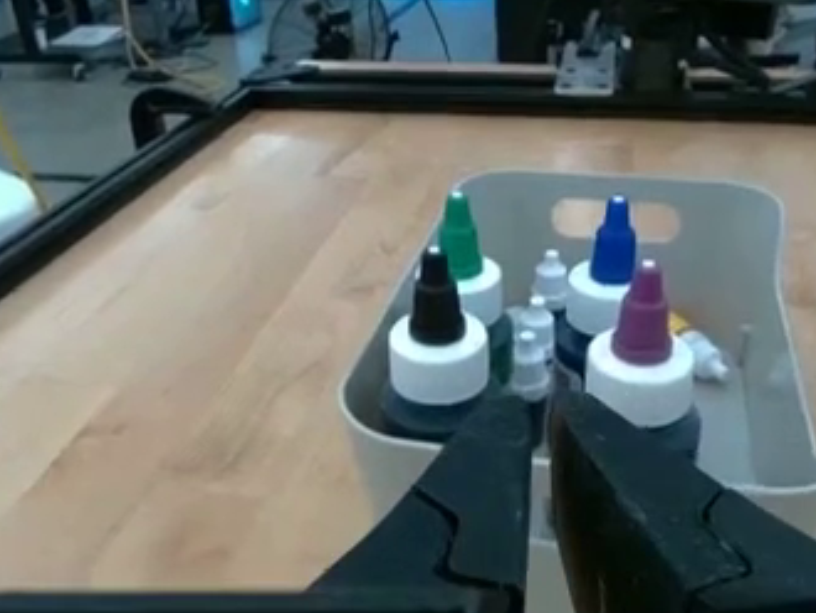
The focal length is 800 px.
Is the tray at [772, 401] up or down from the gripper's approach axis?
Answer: Down.
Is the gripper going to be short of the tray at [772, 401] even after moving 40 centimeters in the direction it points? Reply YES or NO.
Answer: NO.
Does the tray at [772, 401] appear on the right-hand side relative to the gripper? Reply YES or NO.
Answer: YES.
